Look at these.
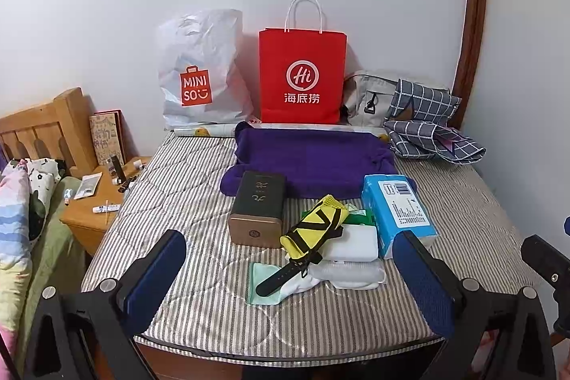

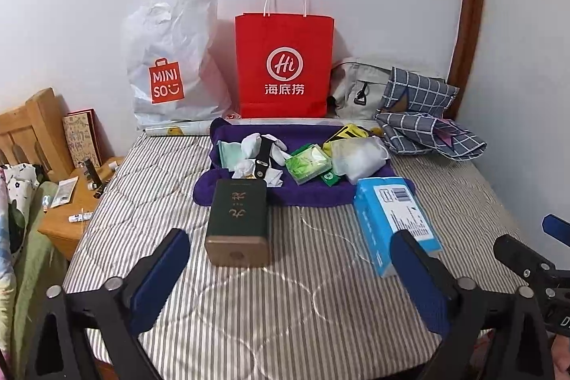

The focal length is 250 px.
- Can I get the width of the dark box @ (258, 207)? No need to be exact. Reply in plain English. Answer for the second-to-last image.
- About 79 mm, judging by the image.
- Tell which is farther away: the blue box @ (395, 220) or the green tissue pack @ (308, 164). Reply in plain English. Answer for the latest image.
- I'd go with the green tissue pack.
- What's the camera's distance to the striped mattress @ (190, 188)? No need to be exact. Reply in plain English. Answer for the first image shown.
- It's about 488 mm away.
